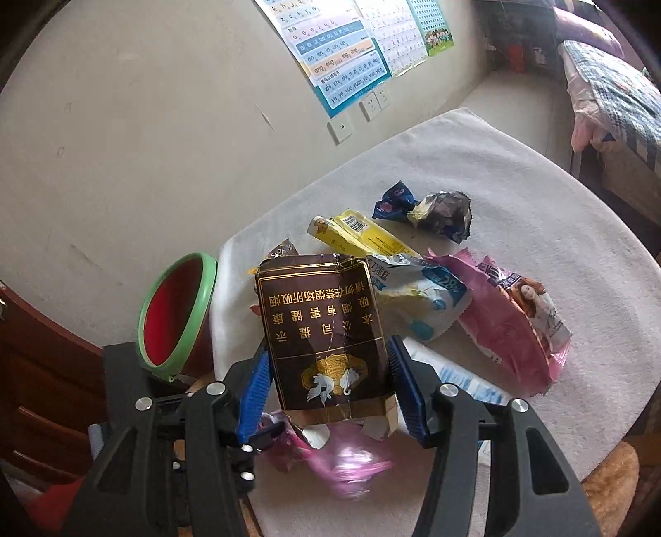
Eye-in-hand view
Question: If the dark brown cigarette pack stays put, does the white cloth @ (538, 220) need a nudge closer to the camera or farther from the camera to meet it?
Answer: closer

Question: Image-space vertical direction needed to move the white cloth @ (538, 220) onto the dark brown cigarette pack: up or down?
Answer: down

Question: Is the dark brown cigarette pack less than 0.79in wide? True or false?
Answer: false

Question: Would getting the white printed packet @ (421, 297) to the dark brown cigarette pack involve moving it closer to the camera or farther from the camera?
Answer: closer

Question: Which horizontal direction does the white cloth @ (538, 220) take toward the white printed packet in this image, right or left?
Answer: left

Question: If the robot picked up the dark brown cigarette pack, which horizontal direction would it need to carry it to reach the white printed packet?
Answer: right

